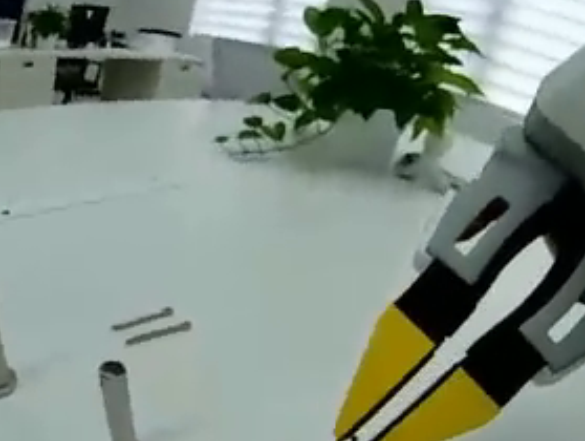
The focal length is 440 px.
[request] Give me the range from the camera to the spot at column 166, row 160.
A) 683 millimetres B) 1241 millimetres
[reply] A)
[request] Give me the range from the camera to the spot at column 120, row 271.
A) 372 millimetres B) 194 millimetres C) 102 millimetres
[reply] A)
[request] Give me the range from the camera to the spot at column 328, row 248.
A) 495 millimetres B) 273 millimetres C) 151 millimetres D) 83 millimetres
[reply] A)
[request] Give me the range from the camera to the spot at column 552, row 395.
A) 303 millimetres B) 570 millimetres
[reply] A)
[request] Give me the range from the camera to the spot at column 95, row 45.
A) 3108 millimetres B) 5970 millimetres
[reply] A)
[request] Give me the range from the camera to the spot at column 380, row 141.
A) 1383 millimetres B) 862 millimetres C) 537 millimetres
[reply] B)
